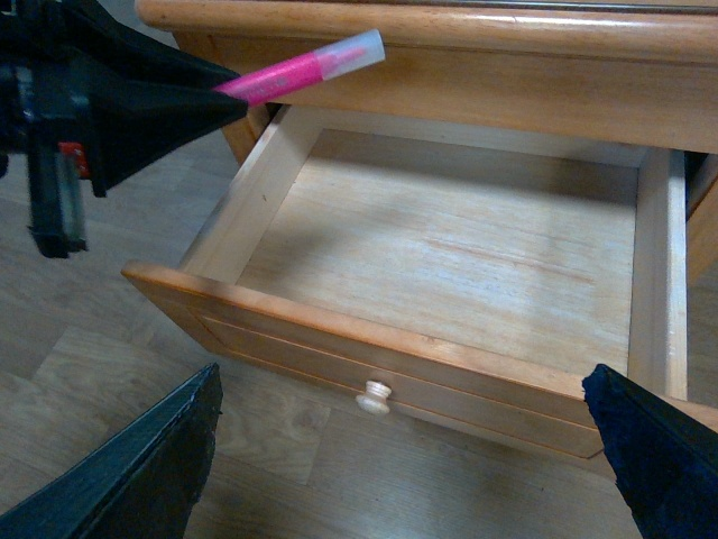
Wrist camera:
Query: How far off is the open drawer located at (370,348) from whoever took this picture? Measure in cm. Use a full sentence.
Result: In this image, the depth of the open drawer located at (370,348) is roughly 26.4 cm.
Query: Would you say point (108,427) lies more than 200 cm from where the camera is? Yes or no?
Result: No.
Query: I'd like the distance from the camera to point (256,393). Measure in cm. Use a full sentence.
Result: The range from the camera to point (256,393) is 66.4 cm.
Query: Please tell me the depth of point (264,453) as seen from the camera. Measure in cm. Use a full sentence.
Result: Along the camera's viewing axis, point (264,453) is 61.7 cm out.
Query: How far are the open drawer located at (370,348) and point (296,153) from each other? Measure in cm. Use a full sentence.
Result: In the real scene, the open drawer located at (370,348) and point (296,153) are separated by 27.4 cm, point to point.
